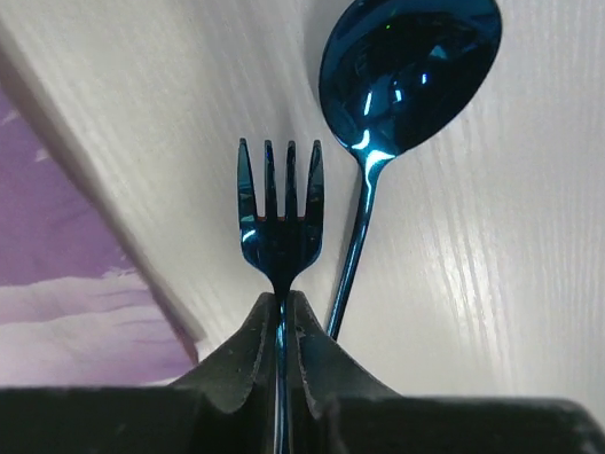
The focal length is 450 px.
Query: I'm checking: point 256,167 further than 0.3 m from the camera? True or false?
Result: False
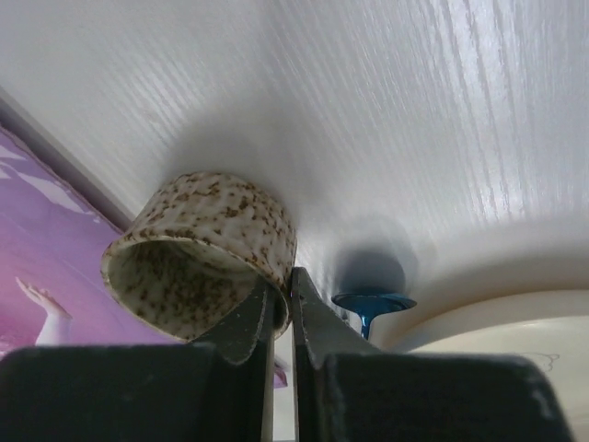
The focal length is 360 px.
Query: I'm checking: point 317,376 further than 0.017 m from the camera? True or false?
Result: True
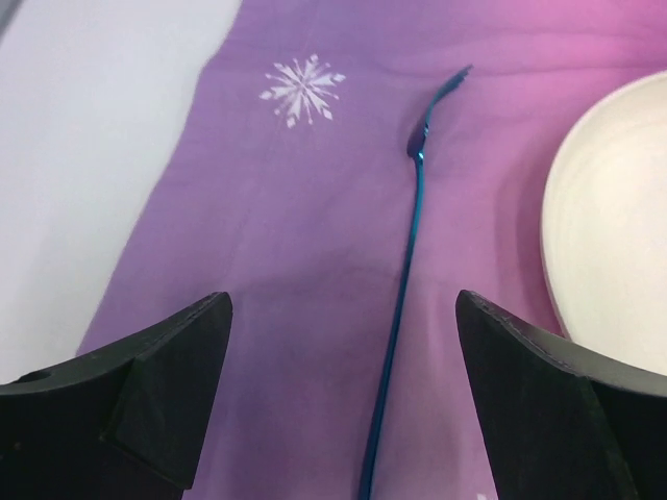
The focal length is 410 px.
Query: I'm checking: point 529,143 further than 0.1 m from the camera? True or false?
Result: True
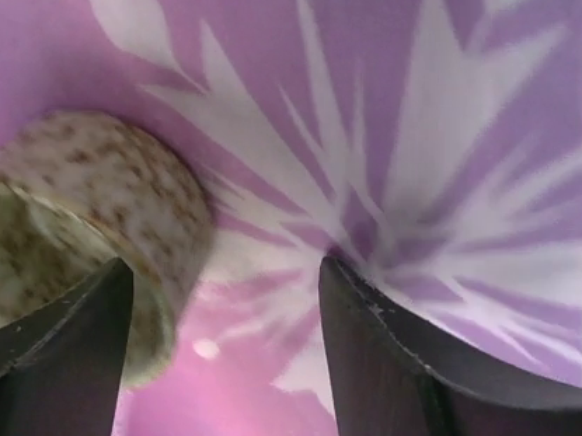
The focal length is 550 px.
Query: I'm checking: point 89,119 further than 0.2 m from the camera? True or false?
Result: False
